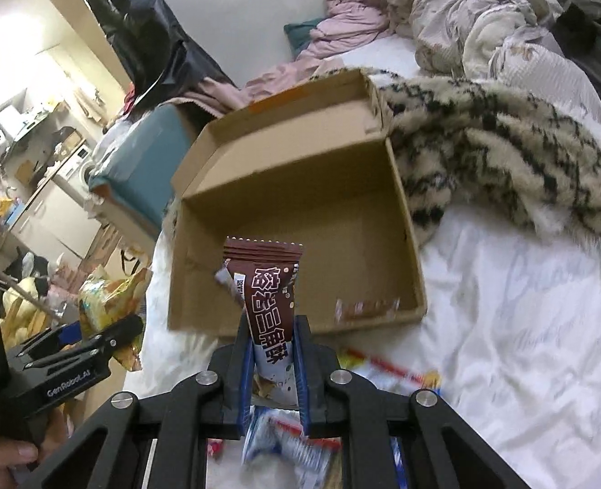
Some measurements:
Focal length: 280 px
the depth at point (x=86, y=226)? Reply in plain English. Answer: Seen from the camera, point (x=86, y=226) lies at a depth of 85.4 inches.
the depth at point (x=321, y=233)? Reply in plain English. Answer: Seen from the camera, point (x=321, y=233) lies at a depth of 14.8 inches.
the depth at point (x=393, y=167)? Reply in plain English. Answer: Seen from the camera, point (x=393, y=167) lies at a depth of 10.2 inches.
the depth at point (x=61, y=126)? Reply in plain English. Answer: Seen from the camera, point (x=61, y=126) lies at a depth of 79.1 inches.
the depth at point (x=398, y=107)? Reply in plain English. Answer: Seen from the camera, point (x=398, y=107) lies at a depth of 13.2 inches.
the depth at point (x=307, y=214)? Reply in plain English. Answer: Seen from the camera, point (x=307, y=214) lies at a depth of 15.6 inches.
